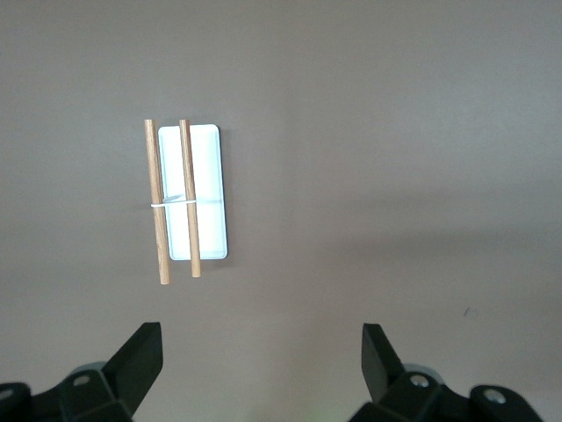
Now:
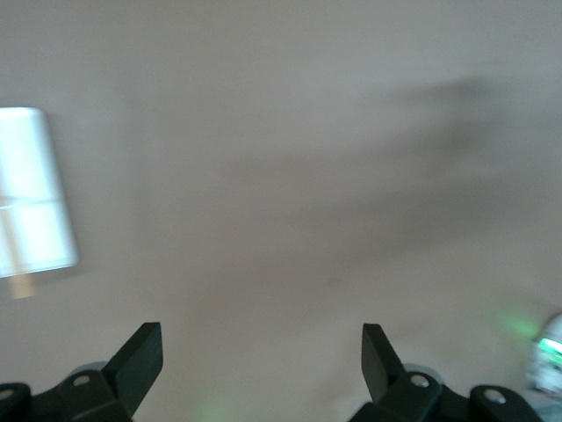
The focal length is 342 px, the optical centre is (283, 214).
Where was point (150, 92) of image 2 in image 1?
[304, 112]
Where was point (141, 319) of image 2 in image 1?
[273, 315]
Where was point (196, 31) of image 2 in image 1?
[349, 57]
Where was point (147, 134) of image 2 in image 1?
[297, 149]
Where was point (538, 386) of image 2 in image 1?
out of view
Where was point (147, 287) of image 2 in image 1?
[281, 287]
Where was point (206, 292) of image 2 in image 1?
[334, 299]
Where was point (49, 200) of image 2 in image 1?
[214, 201]
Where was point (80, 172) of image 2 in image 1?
[240, 179]
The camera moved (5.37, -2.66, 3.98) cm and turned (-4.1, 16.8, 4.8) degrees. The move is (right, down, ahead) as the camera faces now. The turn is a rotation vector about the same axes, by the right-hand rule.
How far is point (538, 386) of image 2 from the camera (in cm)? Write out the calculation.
In image 1: out of view, so can't triangulate
Depth by eye ≈ 94.8 cm
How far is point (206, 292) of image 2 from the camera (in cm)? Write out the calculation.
In image 1: (334, 299)
Lens distortion: small
With the camera's turn undone = (334, 299) rotated by (4.1, -16.8, -4.8) degrees = (239, 273)
Shift in x = 239 − 206 = 33 px
Pixels from centre = 239 − 283 = -44 px
Depth = (focal length × move right − pixels from centre × move ahead) ÷ shift = (342 × 5.37 − (-44) × 3.98) ÷ 33 = (1836.54 − (-175.12)) ÷ 33 = 2011.66 ÷ 33 = 61.0 cm
